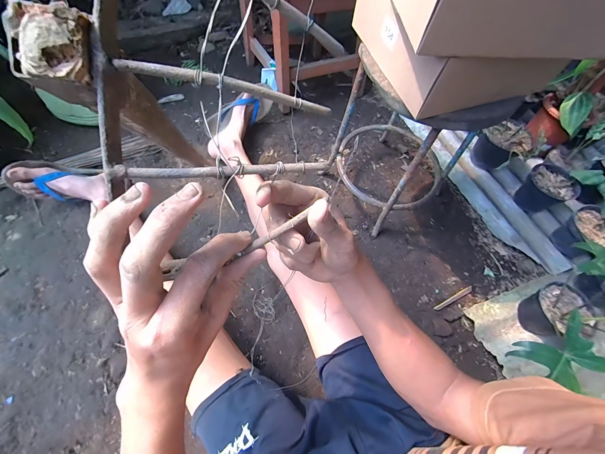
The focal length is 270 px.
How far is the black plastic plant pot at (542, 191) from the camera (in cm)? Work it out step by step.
Edges: (562, 169), (526, 212)
Real size ≈ 16.3 cm
Size in the image = √((562 - 526)² + (212 - 169)²) = 56 px
Depth = focal length × real size / size in the image = 270 × 16.3 / 56 = 78.6 cm
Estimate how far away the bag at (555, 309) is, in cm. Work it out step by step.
Edges: (526, 331), (572, 286)
Real size ≈ 14.7 cm
Size in the image = √((572 - 526)² + (331 - 286)²) = 64 px
Depth = focal length × real size / size in the image = 270 × 14.7 / 64 = 62.0 cm
